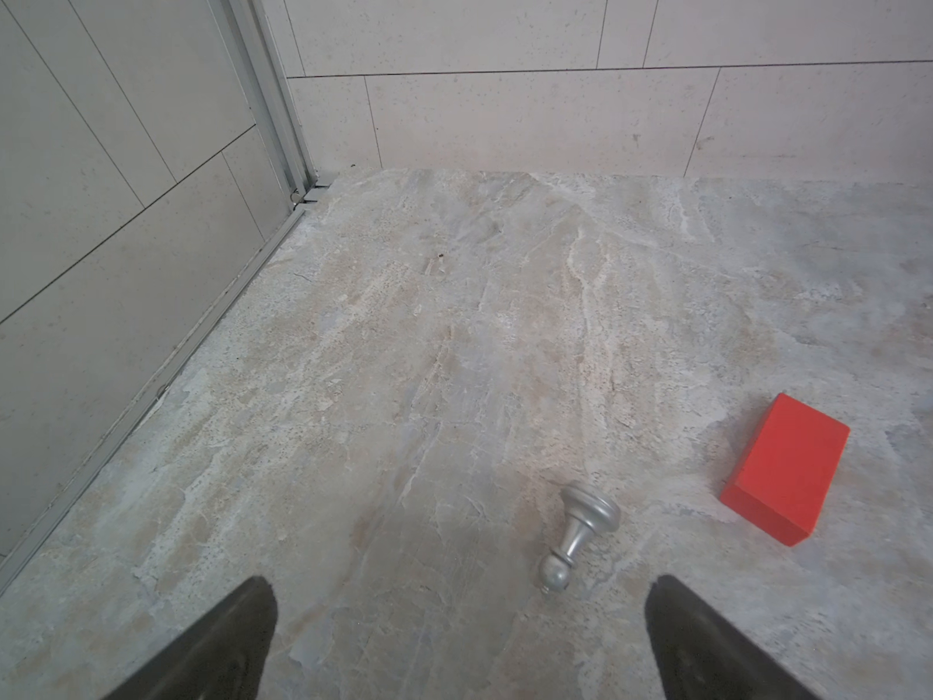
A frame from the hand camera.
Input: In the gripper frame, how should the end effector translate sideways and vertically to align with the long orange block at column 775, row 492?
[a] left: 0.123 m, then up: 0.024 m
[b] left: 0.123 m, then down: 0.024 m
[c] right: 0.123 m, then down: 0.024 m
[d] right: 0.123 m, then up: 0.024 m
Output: c
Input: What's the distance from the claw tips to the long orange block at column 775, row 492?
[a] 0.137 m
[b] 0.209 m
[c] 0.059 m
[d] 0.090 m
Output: a
